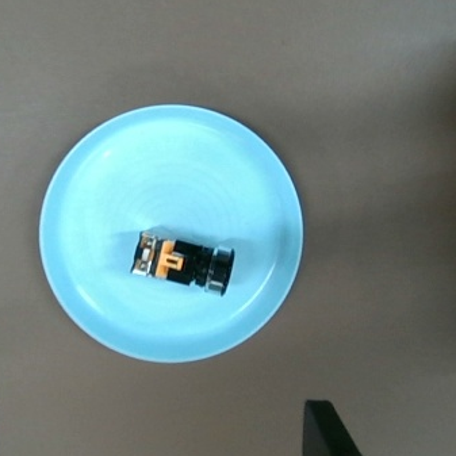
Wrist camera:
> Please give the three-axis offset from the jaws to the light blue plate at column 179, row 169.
8 mm right; 87 mm up; 219 mm forward
